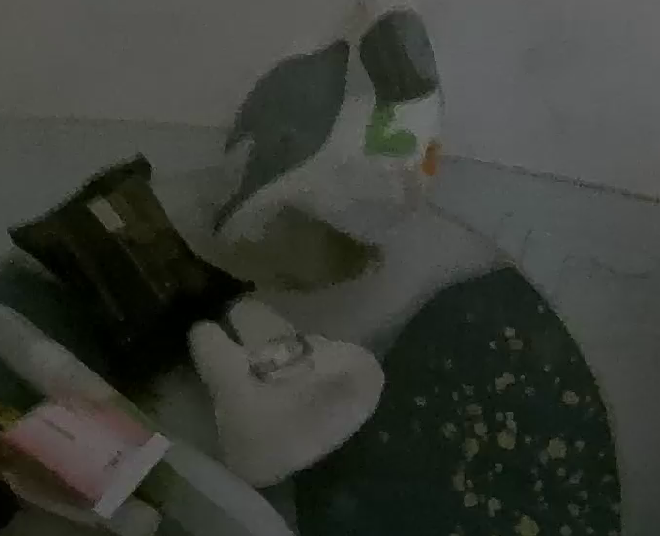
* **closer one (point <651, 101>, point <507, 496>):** point <507, 496>
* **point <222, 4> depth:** 14 inches
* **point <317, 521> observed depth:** 7 inches
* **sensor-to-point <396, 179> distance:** 8 inches
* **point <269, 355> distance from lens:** 8 inches
